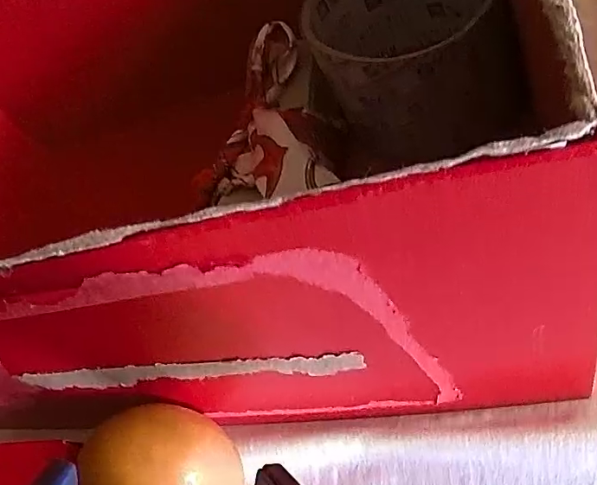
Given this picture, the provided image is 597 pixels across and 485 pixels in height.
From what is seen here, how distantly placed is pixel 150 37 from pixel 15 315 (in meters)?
0.186

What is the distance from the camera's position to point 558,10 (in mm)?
106

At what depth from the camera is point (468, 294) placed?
0.430 ft

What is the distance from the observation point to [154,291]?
13.3 centimetres

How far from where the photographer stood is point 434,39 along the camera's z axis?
28.1cm

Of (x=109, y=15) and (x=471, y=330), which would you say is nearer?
(x=471, y=330)

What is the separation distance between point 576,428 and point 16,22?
288 millimetres

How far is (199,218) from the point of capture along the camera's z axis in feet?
0.370

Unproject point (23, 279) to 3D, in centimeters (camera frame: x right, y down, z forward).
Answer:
(-5.9, 0.7, 13.1)

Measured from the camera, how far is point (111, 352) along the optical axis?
162 mm

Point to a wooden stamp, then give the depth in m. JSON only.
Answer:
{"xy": [161, 479], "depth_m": 0.171}

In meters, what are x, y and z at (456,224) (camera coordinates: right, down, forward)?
(0.028, -0.004, 0.111)

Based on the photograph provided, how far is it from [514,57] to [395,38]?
7.3 centimetres

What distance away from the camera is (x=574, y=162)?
94 mm

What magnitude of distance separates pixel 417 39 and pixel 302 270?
19.3 centimetres

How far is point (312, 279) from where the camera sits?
12.8 cm

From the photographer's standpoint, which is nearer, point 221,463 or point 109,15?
point 221,463

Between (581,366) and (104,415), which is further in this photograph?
(104,415)
